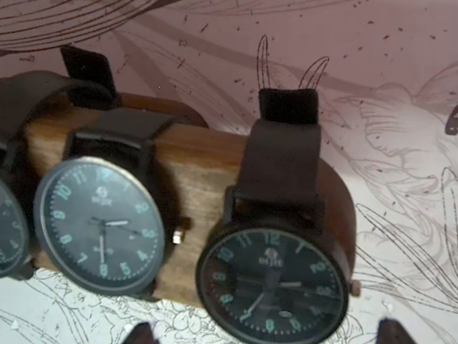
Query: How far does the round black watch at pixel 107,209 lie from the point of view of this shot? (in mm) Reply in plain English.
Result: 114 mm from the camera.
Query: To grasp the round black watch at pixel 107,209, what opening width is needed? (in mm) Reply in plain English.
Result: Somewhere near 40 mm.
